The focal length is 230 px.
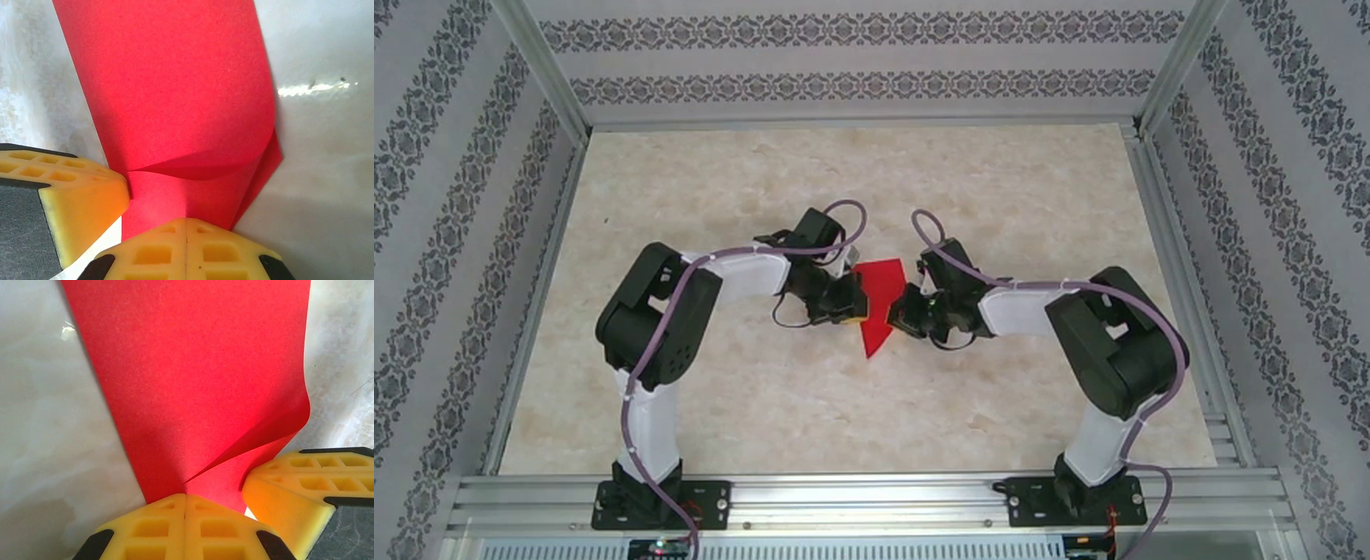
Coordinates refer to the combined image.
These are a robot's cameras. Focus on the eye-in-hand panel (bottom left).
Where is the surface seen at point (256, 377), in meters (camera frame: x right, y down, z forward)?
(0.030, -0.018, 0.095)

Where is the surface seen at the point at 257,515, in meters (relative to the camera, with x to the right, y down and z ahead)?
(0.033, 0.041, 0.101)

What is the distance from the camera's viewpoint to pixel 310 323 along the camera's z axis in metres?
0.11

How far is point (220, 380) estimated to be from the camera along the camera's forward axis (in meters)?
0.08

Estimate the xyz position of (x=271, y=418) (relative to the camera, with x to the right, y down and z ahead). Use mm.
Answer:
(44, -2, 114)

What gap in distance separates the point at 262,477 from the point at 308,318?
0.247 ft

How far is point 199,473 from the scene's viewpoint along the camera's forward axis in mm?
93

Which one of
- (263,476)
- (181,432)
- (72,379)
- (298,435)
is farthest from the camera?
(298,435)

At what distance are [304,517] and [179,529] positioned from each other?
0.152 feet

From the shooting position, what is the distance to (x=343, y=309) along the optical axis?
0.394 ft

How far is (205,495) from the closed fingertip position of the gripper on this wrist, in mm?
10

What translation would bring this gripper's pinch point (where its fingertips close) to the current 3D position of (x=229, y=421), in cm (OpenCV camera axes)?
(1.8, -3.4, 0.1)

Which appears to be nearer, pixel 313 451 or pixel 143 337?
pixel 143 337

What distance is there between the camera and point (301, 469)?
0.10m

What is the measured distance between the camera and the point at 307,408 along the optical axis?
0.438ft

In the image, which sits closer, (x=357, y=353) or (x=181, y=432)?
(x=181, y=432)

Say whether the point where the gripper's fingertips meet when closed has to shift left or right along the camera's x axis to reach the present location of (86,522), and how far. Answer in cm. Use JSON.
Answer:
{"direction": "left", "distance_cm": 3.1}

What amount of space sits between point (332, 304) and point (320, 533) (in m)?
0.10

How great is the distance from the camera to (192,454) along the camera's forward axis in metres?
0.09

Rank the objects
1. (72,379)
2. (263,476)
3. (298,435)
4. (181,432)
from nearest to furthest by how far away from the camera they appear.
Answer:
(72,379)
(181,432)
(263,476)
(298,435)

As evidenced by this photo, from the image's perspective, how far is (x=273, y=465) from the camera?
0.11m

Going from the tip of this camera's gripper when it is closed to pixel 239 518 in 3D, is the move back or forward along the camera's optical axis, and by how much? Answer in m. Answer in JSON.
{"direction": "back", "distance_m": 0.023}

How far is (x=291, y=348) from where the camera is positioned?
0.338ft

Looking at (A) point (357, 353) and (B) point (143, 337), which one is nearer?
(B) point (143, 337)

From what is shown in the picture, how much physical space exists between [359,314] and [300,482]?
0.369 feet

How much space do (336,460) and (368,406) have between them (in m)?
0.16
